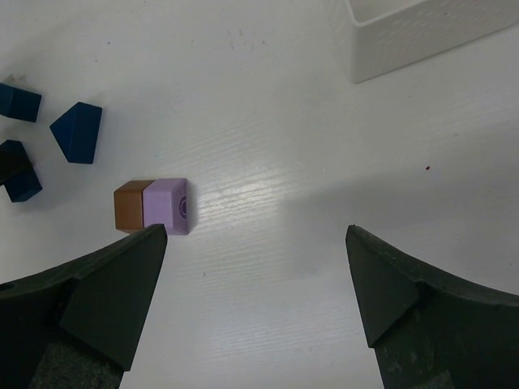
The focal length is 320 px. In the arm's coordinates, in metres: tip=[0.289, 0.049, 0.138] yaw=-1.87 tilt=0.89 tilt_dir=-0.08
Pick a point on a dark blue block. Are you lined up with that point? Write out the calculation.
Dark blue block: at (19, 103)
Where the gripper would land if lowered straight down: (300, 212)
Error right in the picture ≈ -0.273 m
Error up in the picture ≈ 0.104 m
Picture right, in the arm's axes = (cos(yaw), sin(yaw)) = (cos(-1.87), sin(-1.87)) = (-0.295, -0.956)
Picture up, in the arm's axes = (-sin(yaw), cos(yaw)) = (0.956, -0.295)
Move = error right · picture right + error up · picture up = -0.273 · (-0.295, -0.956) + 0.104 · (0.956, -0.295) = (0.180, 0.230) m
New position = tip + move = (0.289, 0.049) + (0.180, 0.230) = (0.469, 0.279) m
Distance to move = √(0.180² + 0.230²) = 0.292 m
Lined up (within 0.02 m)? 0.292 ≥ 0.02, so no
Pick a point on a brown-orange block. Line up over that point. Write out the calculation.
Brown-orange block: at (128, 194)
Where the gripper would land if lowered straight down: (300, 212)
Error right in the picture ≈ -0.148 m
Error up in the picture ≈ 0.015 m
Picture right, in the arm's axes = (cos(yaw), sin(yaw)) = (cos(-1.87), sin(-1.87)) = (-0.295, -0.956)
Picture up, in the arm's axes = (-sin(yaw), cos(yaw)) = (0.956, -0.295)
Move = error right · picture right + error up · picture up = -0.148 · (-0.295, -0.956) + 0.015 · (0.956, -0.295) = (0.058, 0.137) m
New position = tip + move = (0.289, 0.049) + (0.058, 0.137) = (0.347, 0.186) m
Distance to move = √(0.058² + 0.137²) = 0.149 m
Lined up before the move (within 0.02 m)? 0.149 ≥ 0.02, so no
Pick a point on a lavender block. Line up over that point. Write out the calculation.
Lavender block: at (165, 207)
Where the gripper would land if lowered straight down: (300, 212)
Error right in the picture ≈ -0.111 m
Error up in the picture ≈ 0.004 m
Picture right, in the arm's axes = (cos(yaw), sin(yaw)) = (cos(-1.87), sin(-1.87)) = (-0.295, -0.956)
Picture up, in the arm's axes = (-sin(yaw), cos(yaw)) = (0.956, -0.295)
Move = error right · picture right + error up · picture up = -0.111 · (-0.295, -0.956) + 0.004 · (0.956, -0.295) = (0.037, 0.105) m
New position = tip + move = (0.289, 0.049) + (0.037, 0.105) = (0.326, 0.154) m
Distance to move = √(0.037² + 0.105²) = 0.111 m
Lined up before the move (within 0.02 m)? 0.111 ≥ 0.02, so no
